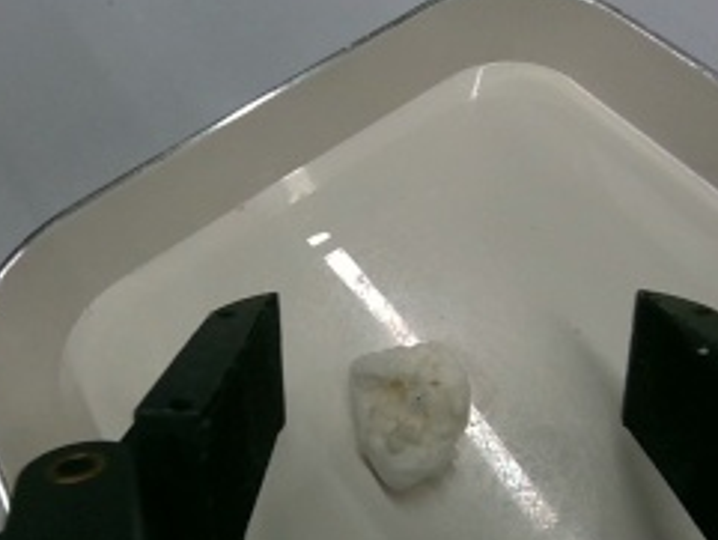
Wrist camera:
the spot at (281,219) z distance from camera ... 15 cm
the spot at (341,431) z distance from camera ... 12 cm
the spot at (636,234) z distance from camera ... 13 cm
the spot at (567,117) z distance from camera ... 15 cm
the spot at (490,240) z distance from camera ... 13 cm
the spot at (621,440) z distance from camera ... 11 cm
